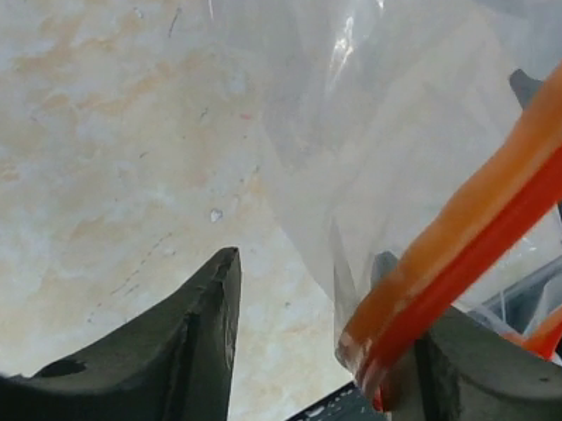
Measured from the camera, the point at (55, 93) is 0.292 m away.
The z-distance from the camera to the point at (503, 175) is 0.079 m.
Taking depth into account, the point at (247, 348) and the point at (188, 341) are 0.302 m apart.
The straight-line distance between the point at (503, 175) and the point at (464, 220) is 0.010 m.
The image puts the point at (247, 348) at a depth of 0.382 m.
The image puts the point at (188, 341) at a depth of 0.089 m.
